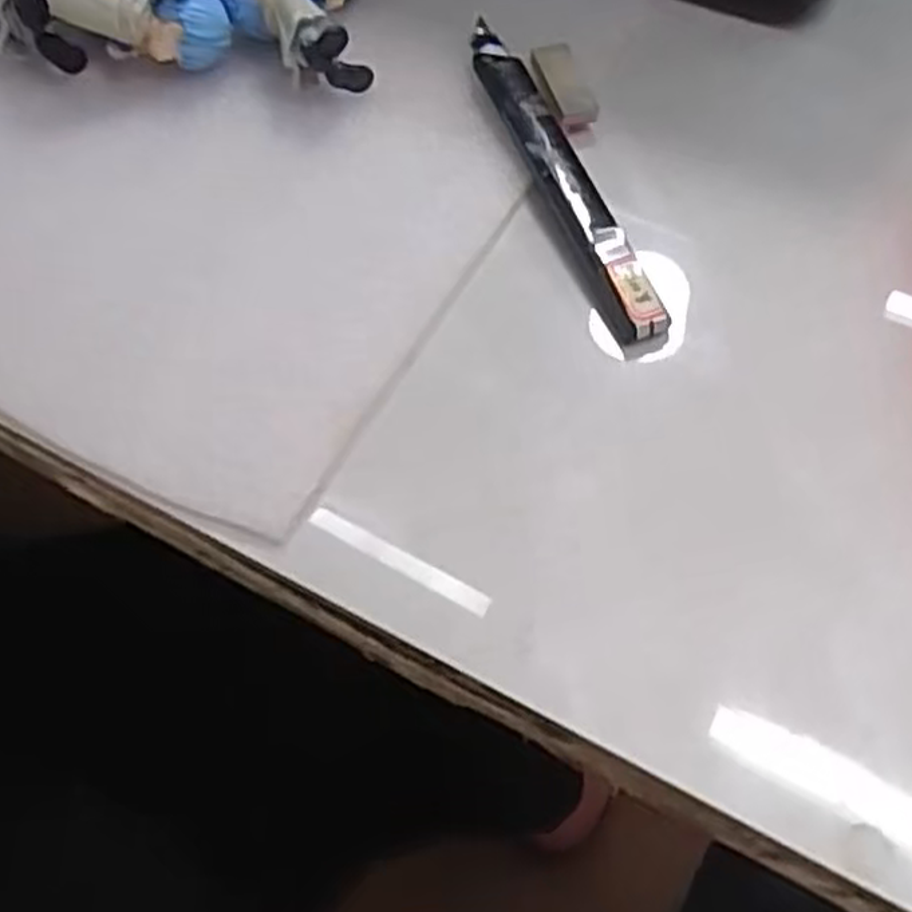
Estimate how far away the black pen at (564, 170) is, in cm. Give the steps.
Edges: (475, 22), (653, 349)
Physical span across the view ≈ 11.9 cm
Apparent span = √((653 - 475)² + (349 - 22)²) = 372 px
Focal length ≈ 950 px
Distance from the camera = focal length · physical span / apparent span = 950 · 11.9 / 372 = 30.4 cm
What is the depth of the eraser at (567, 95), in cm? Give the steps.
Edges: (548, 44), (591, 135)
Physical span across the view ≈ 3.4 cm
Apparent span = √((591 - 548)² + (135 - 44)²) = 101 px
Distance from the camera = focal length · physical span / apparent span = 950 · 3.4 / 101 = 32.0 cm
